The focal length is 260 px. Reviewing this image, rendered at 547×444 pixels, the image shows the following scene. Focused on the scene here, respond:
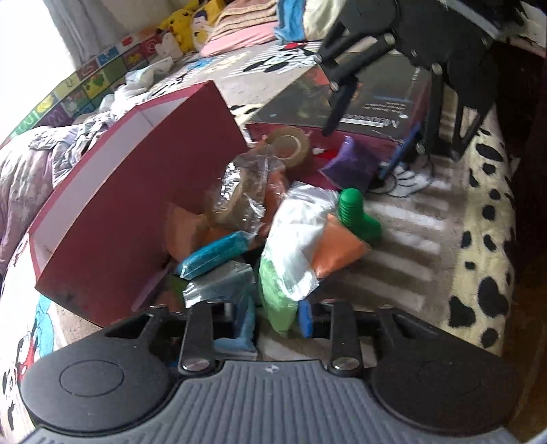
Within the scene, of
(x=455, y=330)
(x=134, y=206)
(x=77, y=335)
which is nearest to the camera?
(x=455, y=330)

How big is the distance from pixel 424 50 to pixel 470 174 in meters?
0.14

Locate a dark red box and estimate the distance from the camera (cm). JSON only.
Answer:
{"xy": [143, 191], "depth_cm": 21.3}

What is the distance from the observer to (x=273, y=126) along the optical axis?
0.956 feet

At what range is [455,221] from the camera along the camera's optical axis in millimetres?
172

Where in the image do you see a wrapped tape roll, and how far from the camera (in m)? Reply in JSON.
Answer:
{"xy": [236, 198], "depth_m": 0.187}

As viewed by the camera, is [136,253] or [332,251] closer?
[332,251]

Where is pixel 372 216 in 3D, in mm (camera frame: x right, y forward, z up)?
(83, 201, 9)

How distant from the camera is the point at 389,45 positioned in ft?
0.43

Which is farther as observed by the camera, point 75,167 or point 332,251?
point 75,167

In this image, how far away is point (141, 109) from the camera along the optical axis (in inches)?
13.97

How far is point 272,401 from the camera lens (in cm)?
4.6

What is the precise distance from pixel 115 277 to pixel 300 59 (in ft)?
1.96

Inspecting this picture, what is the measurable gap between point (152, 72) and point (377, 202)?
145.1 centimetres

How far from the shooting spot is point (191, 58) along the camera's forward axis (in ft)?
4.00

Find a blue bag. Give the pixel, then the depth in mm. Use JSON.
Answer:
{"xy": [215, 256], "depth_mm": 168}

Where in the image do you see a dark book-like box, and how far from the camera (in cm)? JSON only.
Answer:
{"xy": [359, 102], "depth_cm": 26.1}

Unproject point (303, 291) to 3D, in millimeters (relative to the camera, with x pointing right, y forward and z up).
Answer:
(18, 140, -36)

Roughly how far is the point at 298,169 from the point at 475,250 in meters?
0.17

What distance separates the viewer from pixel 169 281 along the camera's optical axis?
7.74 inches

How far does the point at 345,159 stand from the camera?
8.37 inches

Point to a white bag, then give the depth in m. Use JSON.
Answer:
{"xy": [297, 232], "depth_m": 0.149}

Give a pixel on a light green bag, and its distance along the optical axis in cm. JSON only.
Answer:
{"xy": [277, 301], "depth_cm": 14.1}
